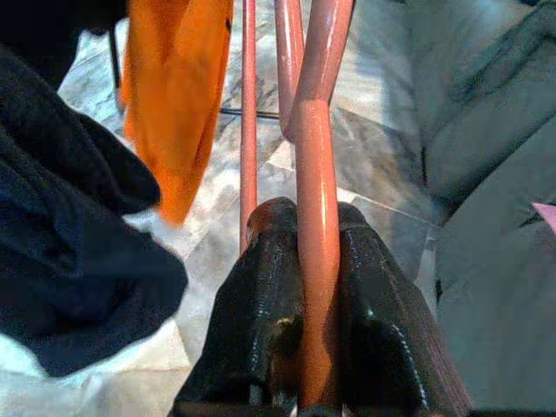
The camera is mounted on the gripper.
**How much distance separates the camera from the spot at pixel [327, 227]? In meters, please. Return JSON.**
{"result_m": 0.069}

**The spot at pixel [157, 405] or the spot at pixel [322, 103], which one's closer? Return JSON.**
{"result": "spot at pixel [322, 103]"}

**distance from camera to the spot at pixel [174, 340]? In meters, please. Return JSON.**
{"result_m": 0.694}

